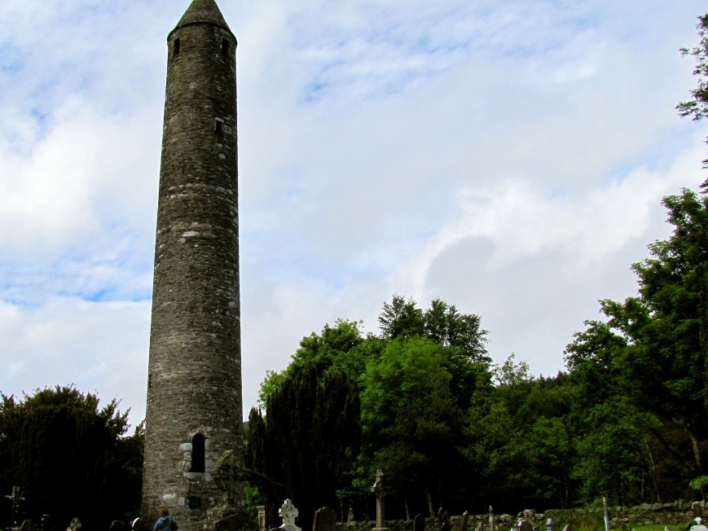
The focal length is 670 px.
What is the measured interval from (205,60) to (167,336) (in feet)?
26.9

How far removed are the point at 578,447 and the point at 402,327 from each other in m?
15.3

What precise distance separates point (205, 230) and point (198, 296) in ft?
6.13

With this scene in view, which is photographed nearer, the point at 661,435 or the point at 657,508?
the point at 657,508

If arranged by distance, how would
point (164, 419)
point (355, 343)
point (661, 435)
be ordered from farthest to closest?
point (355, 343) > point (661, 435) > point (164, 419)

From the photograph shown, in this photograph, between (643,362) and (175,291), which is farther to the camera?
(643,362)

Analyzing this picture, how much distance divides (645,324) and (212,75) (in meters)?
19.1

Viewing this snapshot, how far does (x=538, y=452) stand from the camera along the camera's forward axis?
38.2m

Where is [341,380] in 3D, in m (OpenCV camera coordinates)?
(-0.34, 3.18, 18.48)

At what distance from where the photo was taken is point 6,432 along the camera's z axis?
22.4 m

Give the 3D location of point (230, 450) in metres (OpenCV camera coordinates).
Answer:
(-2.86, 4.31, 15.56)

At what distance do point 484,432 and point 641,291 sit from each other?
9.26 metres

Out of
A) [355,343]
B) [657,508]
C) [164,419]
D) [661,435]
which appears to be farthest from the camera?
[355,343]

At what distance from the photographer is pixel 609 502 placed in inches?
1366

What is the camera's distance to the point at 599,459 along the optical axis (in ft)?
97.7

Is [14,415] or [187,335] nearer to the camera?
[187,335]

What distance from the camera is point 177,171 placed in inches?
727

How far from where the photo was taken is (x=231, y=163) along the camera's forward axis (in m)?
19.2

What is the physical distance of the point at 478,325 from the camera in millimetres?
46255

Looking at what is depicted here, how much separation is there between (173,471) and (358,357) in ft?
71.3

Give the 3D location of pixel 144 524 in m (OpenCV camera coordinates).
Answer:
(-4.91, 6.08, 15.69)

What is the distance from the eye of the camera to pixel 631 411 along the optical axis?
29287mm

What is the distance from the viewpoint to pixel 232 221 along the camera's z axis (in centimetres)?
1862
